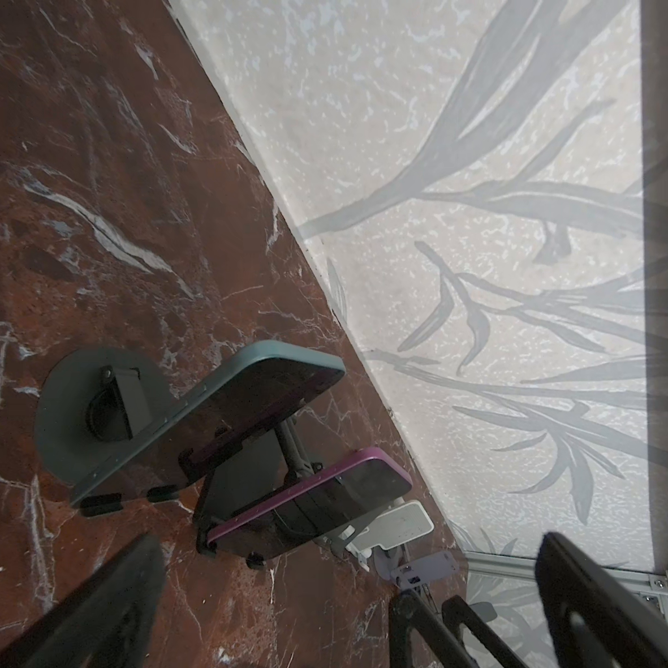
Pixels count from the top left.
How far must the fingertips go to be at the purple-cased phone seen at (x=365, y=482), in cm? A rough figure will do.
Answer: 17 cm
Estimate the left/right move needed to align the gripper with the round-based stand seen at (x=82, y=422). I need it in cm. A rough figure will do.
Answer: 16 cm to the left
What's the camera's distance to the round-based stand seen at (x=82, y=422), in cm? A rough figure will do.
Answer: 24 cm
